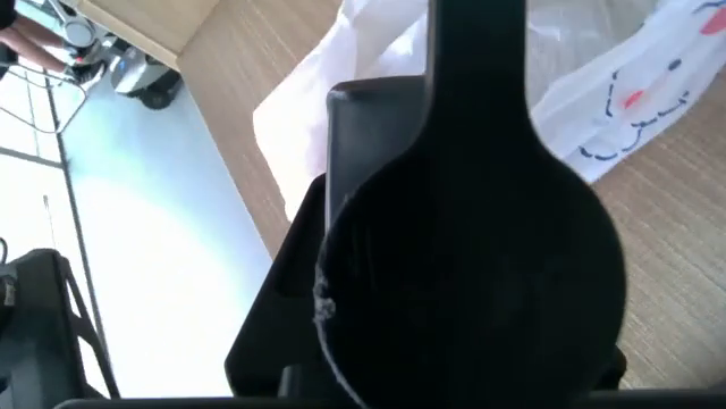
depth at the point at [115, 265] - 72 in
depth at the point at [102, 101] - 93 in
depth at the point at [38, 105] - 97 in
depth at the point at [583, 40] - 9 in
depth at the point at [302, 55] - 14 in
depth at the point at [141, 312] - 64 in
